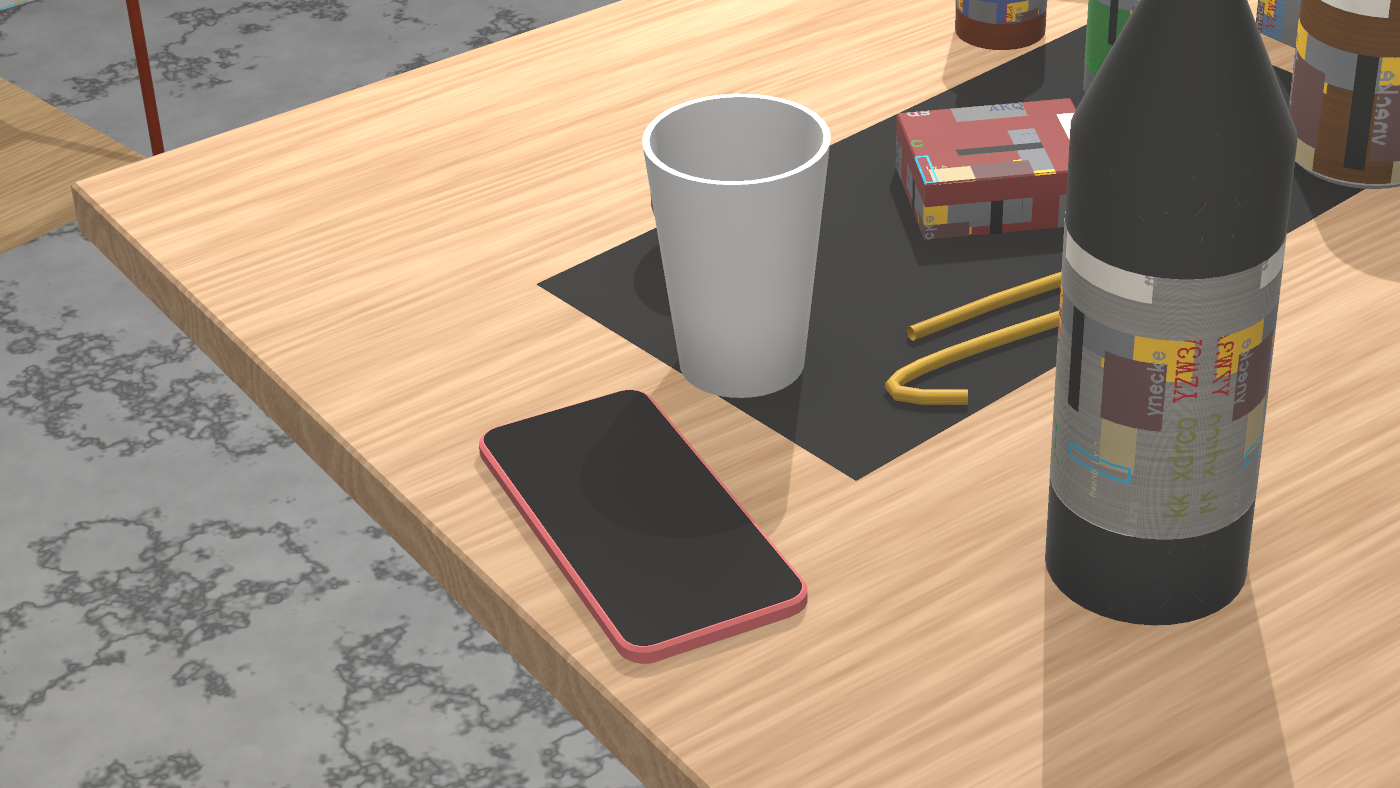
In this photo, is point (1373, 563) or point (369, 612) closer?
point (1373, 563)

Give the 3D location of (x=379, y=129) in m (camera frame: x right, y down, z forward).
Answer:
(-0.160, -0.132, 1.268)

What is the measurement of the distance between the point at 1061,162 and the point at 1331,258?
0.13 meters

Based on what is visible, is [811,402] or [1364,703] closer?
[1364,703]

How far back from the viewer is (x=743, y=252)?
1.01 meters

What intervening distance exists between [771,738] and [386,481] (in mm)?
220

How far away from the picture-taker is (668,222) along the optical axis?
40.19 inches

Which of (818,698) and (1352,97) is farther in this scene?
(1352,97)

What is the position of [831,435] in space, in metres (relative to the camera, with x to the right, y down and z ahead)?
(0.054, 0.017, 1.038)

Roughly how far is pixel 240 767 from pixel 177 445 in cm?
41.4

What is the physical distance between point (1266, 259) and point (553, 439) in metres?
0.31

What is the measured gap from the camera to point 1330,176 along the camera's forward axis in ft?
3.90

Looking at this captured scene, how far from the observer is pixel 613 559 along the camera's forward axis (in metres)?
0.96

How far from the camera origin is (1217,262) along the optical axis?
846mm

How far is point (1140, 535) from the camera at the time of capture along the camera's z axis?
35.87 inches

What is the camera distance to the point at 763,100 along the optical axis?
3.446 feet

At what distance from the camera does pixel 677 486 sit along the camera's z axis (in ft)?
3.28
